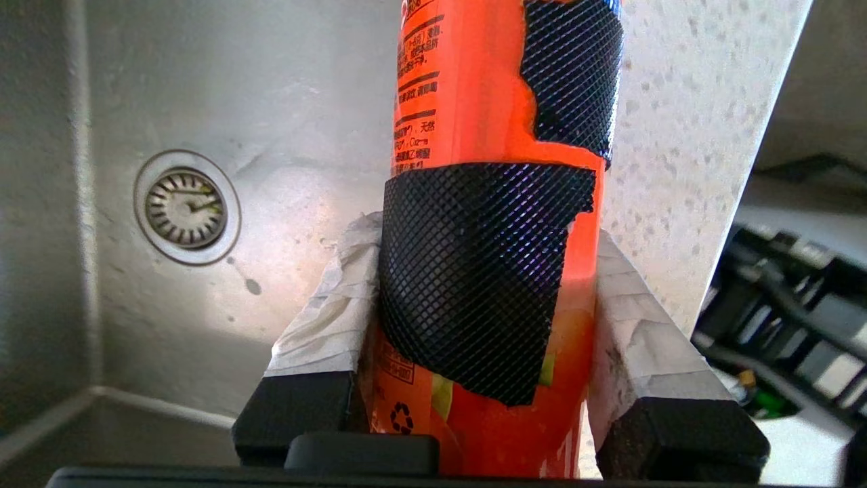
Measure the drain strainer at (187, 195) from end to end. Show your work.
Actual span ≈ 11.2 cm
Edges: (187, 151), (187, 263)
Span in the image = 263 - 151 = 112 px
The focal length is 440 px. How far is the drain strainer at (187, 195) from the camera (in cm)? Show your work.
Distance = focal length · actual span / span in the image = 440 · 11.2 / 112 = 44.0 cm
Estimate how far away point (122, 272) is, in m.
0.453
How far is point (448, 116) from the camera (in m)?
0.101
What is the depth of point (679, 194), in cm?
18.0
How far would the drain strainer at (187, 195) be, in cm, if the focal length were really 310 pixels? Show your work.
Distance = focal length · actual span / span in the image = 310 · 11.2 / 112 = 31.0 cm
